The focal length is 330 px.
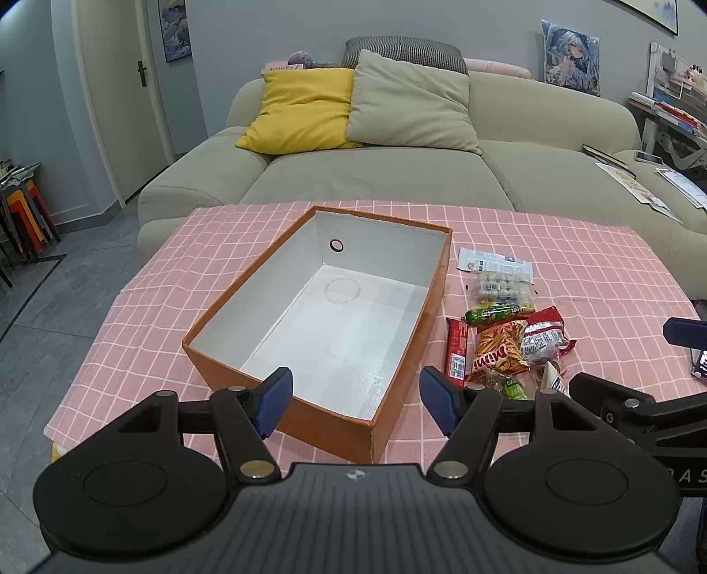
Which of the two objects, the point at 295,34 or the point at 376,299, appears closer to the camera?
the point at 376,299

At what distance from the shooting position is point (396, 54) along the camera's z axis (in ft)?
3.339

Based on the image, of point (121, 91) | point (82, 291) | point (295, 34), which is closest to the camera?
point (295, 34)

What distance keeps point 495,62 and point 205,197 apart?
4.417 ft

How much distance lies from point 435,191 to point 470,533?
788 mm

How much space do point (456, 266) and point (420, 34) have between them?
1.219 m

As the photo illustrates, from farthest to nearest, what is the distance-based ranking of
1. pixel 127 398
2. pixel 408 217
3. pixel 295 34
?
pixel 295 34 > pixel 408 217 > pixel 127 398

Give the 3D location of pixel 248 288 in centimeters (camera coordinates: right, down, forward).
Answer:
(-12.9, -0.7, 38.5)

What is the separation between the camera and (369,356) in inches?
16.46

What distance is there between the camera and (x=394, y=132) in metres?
0.945

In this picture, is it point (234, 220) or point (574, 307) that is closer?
point (574, 307)

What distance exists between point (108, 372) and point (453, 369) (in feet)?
1.660

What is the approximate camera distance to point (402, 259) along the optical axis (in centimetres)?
48.7

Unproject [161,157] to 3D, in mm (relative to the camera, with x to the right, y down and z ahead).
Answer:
(-1712, -1216, 2377)

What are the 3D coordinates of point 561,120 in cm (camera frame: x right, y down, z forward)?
(89.2, -75.1, 106.3)

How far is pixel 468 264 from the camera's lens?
21.17 inches

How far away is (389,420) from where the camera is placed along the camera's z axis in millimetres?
297

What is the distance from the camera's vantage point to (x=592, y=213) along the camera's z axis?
68.0 cm

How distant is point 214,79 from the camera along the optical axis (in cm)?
124.9

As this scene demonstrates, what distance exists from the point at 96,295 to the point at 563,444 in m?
1.684

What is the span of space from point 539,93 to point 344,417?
1489 millimetres

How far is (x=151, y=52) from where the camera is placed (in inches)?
70.38

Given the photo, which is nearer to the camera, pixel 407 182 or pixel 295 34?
pixel 407 182
